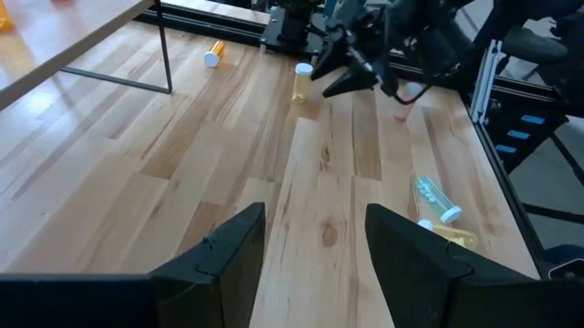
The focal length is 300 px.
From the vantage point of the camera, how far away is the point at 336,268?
1.014 ft

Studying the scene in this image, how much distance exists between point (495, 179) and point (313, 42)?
1.361 feet

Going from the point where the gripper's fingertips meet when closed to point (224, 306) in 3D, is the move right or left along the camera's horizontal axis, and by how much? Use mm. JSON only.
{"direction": "left", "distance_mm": 24}

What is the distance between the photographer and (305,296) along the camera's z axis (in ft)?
0.934

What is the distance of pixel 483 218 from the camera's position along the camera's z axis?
1.263ft

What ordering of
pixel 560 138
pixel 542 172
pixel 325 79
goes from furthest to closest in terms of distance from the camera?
pixel 560 138 > pixel 542 172 > pixel 325 79

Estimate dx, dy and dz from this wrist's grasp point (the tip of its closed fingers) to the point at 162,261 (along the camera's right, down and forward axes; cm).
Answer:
(-13.8, 7.4, 17.7)

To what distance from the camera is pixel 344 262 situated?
314 millimetres

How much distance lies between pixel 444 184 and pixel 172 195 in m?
0.362

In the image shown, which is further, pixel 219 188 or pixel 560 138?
pixel 560 138

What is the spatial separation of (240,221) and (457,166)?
45.1 cm

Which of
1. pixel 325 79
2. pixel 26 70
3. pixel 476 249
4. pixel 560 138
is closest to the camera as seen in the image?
pixel 26 70

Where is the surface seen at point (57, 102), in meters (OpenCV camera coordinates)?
(-0.334, -0.091, 0.413)

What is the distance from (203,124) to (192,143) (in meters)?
0.042

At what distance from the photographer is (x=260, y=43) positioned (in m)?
0.592

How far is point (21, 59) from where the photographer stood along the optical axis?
0.759 ft

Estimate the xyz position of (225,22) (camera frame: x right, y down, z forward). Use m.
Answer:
(-0.147, -0.311, 0.633)

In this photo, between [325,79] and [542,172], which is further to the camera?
[542,172]

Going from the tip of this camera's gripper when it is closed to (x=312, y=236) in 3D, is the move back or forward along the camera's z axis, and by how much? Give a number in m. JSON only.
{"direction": "forward", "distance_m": 0.221}

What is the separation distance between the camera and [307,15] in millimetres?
569

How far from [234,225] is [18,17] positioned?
34.2 centimetres

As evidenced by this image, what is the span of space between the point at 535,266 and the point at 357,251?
21.9cm

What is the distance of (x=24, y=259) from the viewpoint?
0.881ft

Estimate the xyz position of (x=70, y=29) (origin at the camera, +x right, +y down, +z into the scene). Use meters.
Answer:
(-0.209, -0.128, 0.273)

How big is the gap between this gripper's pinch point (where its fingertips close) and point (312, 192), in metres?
0.264

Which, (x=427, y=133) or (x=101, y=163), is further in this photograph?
(x=427, y=133)

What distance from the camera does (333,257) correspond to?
1.042 ft
